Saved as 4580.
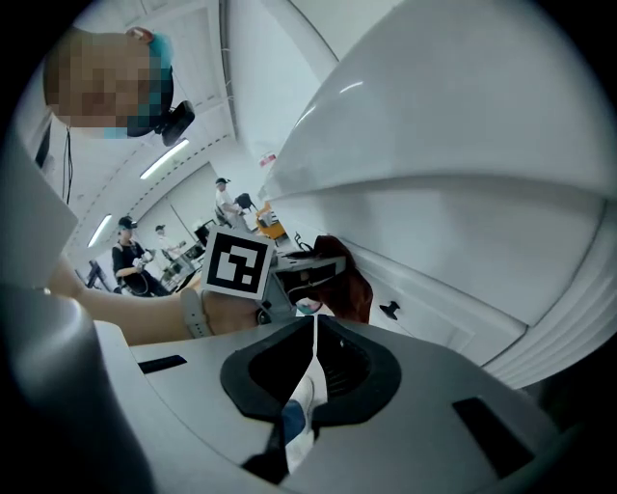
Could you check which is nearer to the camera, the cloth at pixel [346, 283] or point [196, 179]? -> Of the two, the cloth at pixel [346, 283] and point [196, 179], the one nearest the camera is the cloth at pixel [346, 283].
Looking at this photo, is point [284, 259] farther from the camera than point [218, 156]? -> no
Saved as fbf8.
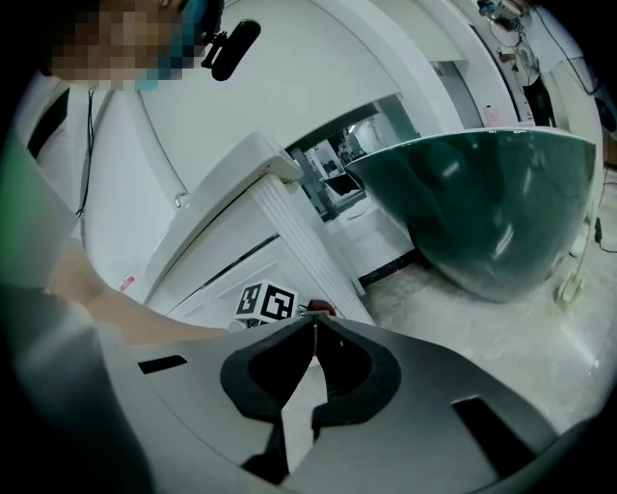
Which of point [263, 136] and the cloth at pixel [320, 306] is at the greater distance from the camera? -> Of point [263, 136] and the cloth at pixel [320, 306], the more distant from the viewpoint is the cloth at pixel [320, 306].
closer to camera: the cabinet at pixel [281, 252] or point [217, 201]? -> For the cabinet at pixel [281, 252] versus point [217, 201], closer to the camera is point [217, 201].
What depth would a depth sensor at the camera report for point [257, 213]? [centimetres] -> The distance between the camera and point [257, 213] comes out to 24 centimetres.
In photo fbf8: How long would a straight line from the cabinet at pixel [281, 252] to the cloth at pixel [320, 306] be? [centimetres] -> Between the cabinet at pixel [281, 252] and the cloth at pixel [320, 306], the distance is 15 centimetres.
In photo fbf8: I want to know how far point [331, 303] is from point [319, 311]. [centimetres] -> Straight-line distance, point [331, 303] to point [319, 311]: 3 centimetres.
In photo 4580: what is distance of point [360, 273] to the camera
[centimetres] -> In camera coordinates, point [360, 273] has a depth of 22 centimetres.
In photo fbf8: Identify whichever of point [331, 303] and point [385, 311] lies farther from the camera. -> Seen from the camera, of point [331, 303] and point [385, 311] the further one is point [385, 311].
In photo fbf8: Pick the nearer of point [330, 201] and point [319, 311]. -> Comparing point [330, 201] and point [319, 311], the smaller distance from the camera belongs to point [319, 311].
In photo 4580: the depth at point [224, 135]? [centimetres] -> The scene depth at point [224, 135] is 325 centimetres.
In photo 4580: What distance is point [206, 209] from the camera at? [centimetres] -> Measured from the camera, point [206, 209] is 377 centimetres away.
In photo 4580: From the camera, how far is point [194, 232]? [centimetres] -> The photo places point [194, 232] at a depth of 372 centimetres.
